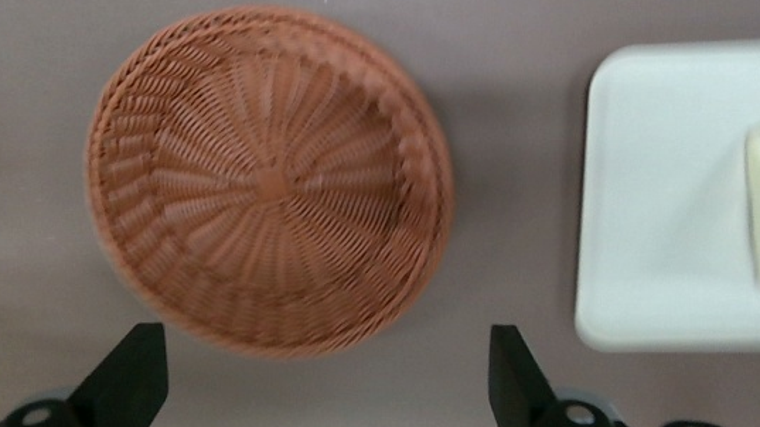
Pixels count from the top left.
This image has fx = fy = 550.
Prompt: Which way, and how far, should the hand shift sideways to be centered on the tray @ (658,205)? Tell me briefly.
Response: Best guess: 25.9 centimeters right.

Prompt: Determine the axial distance between the fingertips and the tray @ (658,205). Tell me briefly.
Response: About 30.1 centimeters, forward only.

